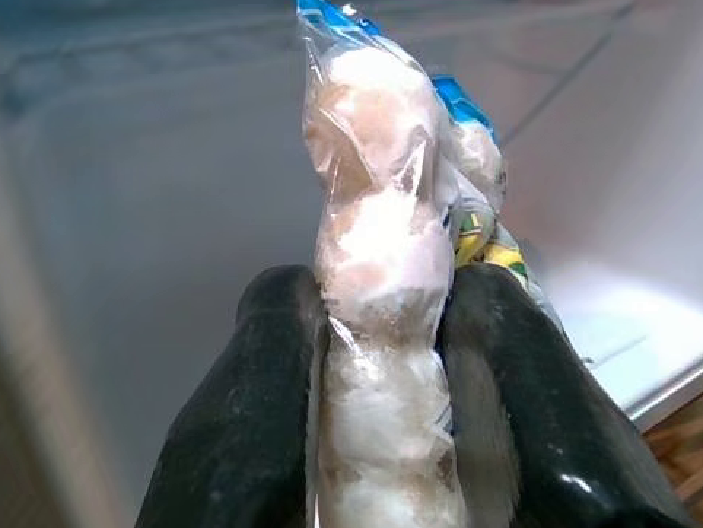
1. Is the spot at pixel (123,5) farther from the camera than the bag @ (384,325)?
Yes.
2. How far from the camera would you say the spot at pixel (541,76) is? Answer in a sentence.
The depth is 42.0 centimetres.
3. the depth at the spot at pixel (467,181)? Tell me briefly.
Looks like 11.1 centimetres.
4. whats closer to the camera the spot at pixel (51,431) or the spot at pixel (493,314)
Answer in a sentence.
The spot at pixel (493,314) is the nearer one.
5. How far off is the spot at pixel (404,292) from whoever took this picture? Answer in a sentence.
It's roughly 8.4 centimetres from the lens.
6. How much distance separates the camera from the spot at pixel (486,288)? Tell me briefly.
8.4 centimetres.
